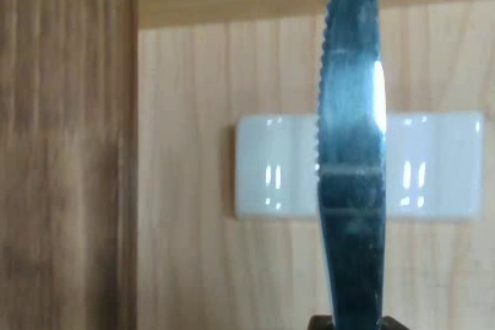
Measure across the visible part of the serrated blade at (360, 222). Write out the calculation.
True size ≈ 1.3 cm
Endpoints: (321, 222), (385, 222)
Apparent size = 385 − 321 = 64 px
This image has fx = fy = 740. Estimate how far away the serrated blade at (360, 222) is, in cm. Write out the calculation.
Depth = focal length × true size / apparent size = 740 × 1.3 / 64 = 15.0 cm
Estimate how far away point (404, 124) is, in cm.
30.6
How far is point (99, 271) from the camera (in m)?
0.229
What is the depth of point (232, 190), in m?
0.334
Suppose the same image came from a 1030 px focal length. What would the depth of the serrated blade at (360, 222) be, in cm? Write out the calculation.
Depth = focal length × true size / apparent size = 1030 × 1.3 / 64 = 20.9 cm
